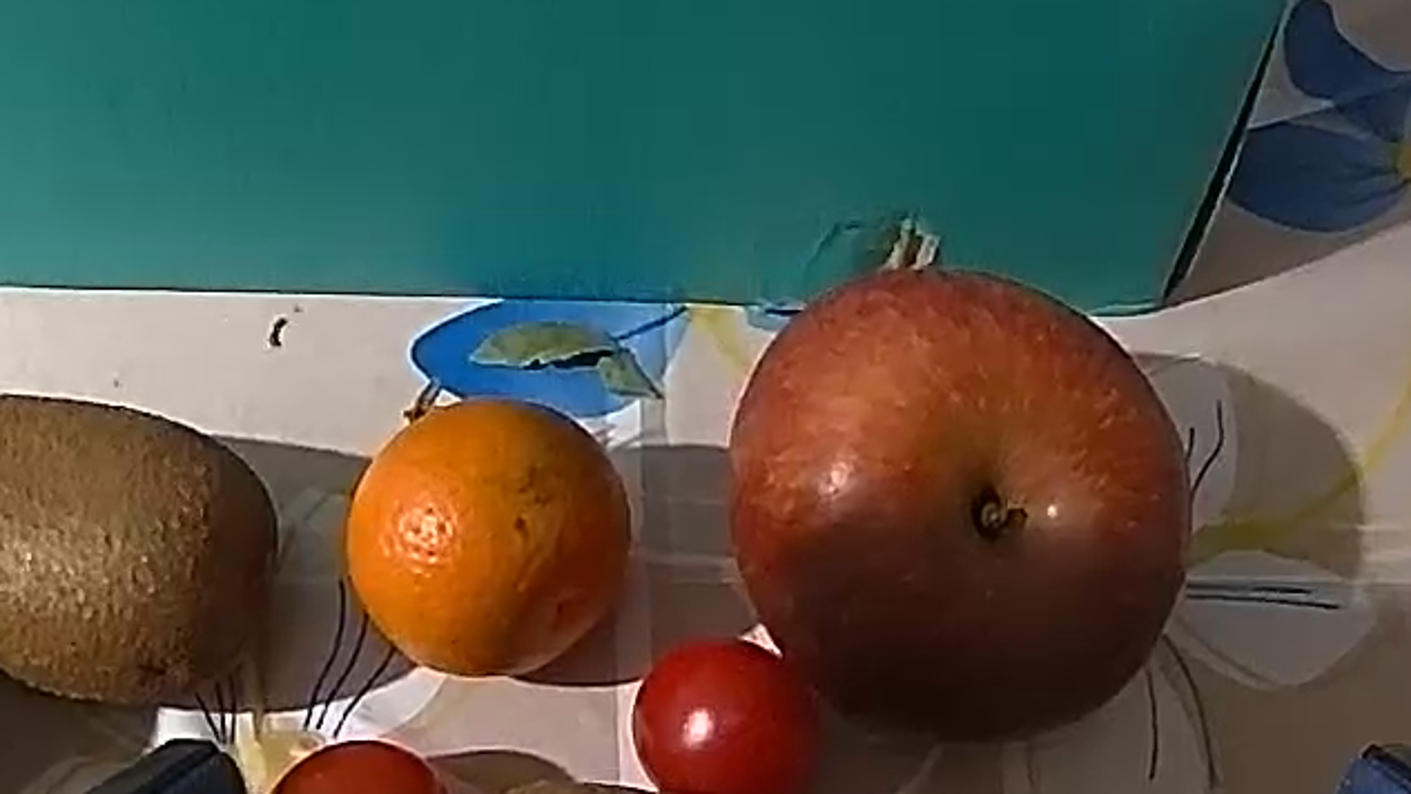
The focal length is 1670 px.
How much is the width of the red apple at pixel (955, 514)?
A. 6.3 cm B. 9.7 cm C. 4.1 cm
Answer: A
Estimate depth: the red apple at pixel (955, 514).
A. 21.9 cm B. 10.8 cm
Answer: A
